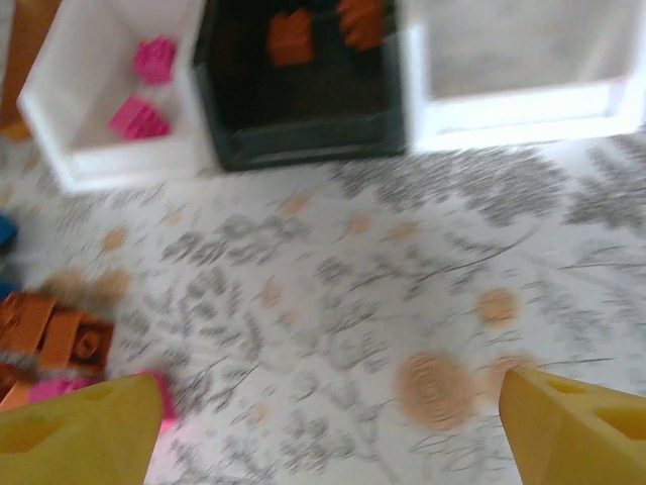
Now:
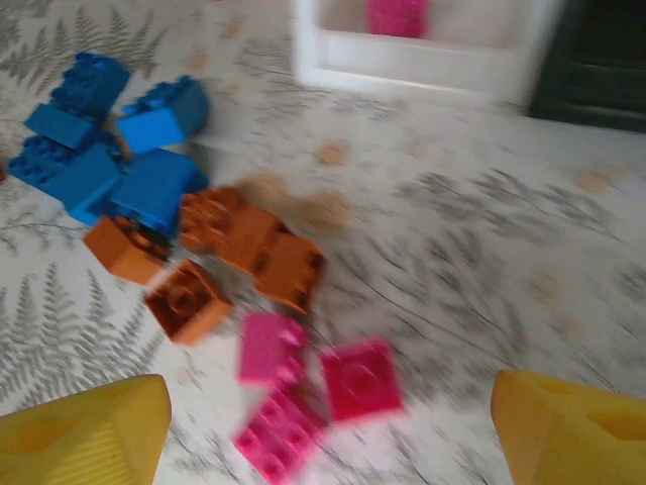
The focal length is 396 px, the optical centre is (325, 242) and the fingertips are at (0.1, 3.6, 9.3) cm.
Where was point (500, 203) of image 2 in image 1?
[235, 241]
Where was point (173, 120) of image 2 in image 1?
out of view
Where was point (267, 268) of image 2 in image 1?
[44, 343]
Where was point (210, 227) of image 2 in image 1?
[8, 326]
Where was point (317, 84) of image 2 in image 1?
[86, 191]
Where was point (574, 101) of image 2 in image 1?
[245, 157]
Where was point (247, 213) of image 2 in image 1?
[31, 304]
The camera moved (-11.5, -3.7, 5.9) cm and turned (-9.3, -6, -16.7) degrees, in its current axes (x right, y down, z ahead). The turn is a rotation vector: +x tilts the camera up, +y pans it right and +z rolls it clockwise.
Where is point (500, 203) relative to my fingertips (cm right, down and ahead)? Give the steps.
In image 1: (235, 241)
Lens distortion: small
Corrected for the turn = (235, 241) rotated by (9.3, 6, 16.7) degrees = (289, 158)
Disparity in x = 289 − 500 = -211 px
Pixels from centre = 289 − 325 = -36 px
Depth = (focal length × move right − pixels from centre × move ahead) / disparity = (396 × (-11.5) − (-36) × 5.9) / (-211) = (-4554 − (-212.4)) / (-211) = -4341.6 / (-211) = 20.6 cm
Right of the camera = (x − centre x) × depth / focal length = (500 − 325) × 20.6 / 396 = 9.1 cm
Down from the camera = (y − centre y) × depth / focal length = (203 − 242) × 20.6 / 396 = -2.0 cm
From the fingertips = (right, down, depth) − fingertips = (9.1, -2.0, 20.6) − (0.1, 3.6, 9.3) = (9.0, -5.6, 11.3) cm
Between the fingers? no
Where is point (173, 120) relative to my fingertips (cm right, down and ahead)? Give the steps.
In image 1: out of view, so can't triangulate
Depth by eye ≈ 20.9 cm
Right of the camera = (x − centre x) × depth / focal length = (173 − 325) × 20.9 / 396 = -8.0 cm
Down from the camera = (y − centre y) × depth / focal length = (120 − 242) × 20.9 / 396 = -6.4 cm
From the fingertips = (right, down, depth) − fingertips = (-8.0, -6.4, 20.9) − (0.1, 3.6, 9.3) = (-8.1, -10.0, 11.6) cm
Between the fingers? no
